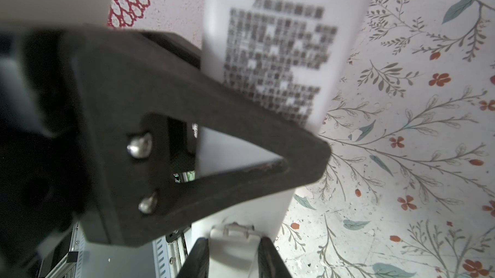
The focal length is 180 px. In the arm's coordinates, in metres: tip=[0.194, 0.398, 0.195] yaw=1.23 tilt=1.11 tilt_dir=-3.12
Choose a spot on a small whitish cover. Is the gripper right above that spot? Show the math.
Small whitish cover: pixel (232, 270)
Spot straight below the gripper: (232, 247)
Gap right in the picture ≈ -0.007 m
Gap up in the picture ≈ -0.010 m
Picture right, in the arm's axes = (cos(yaw), sin(yaw)) = (cos(1.23), sin(1.23)) = (0.334, 0.942)
Picture up, in the arm's axes = (-sin(yaw), cos(yaw)) = (-0.942, 0.334)
Move = gap right × picture right + gap up × picture up = -0.007 × (0.334, 0.942) + (-0.010) × (-0.942, 0.334) = (0.007, -0.010) m
Goal = tip + move = (0.194, 0.398) + (0.007, -0.010) = (0.201, 0.388) m
Distance to move = √(0.007² + (-0.010)²) = 0.012 m
Lined up (within 0.02 m)? 0.012 < 0.02, so yes
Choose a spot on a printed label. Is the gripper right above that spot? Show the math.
Printed label: pixel (280, 62)
Spot straight below the gripper: (232, 247)
Gap right in the picture ≈ 0.053 m
Gap up in the picture ≈ 0.045 m
Picture right, in the arm's axes = (cos(yaw), sin(yaw)) = (cos(1.23), sin(1.23)) = (0.334, 0.942)
Picture up, in the arm's axes = (-sin(yaw), cos(yaw)) = (-0.942, 0.334)
Move = gap right × picture right + gap up × picture up = 0.053 × (0.334, 0.942) + 0.045 × (-0.942, 0.334) = (-0.025, 0.065) m
Goal = tip + move = (0.194, 0.398) + (-0.025, 0.065) = (0.169, 0.463) m
Distance to move = √((-0.025)² + 0.065²) = 0.070 m
Lined up (within 0.02 m)? 0.070 ≥ 0.02, so no
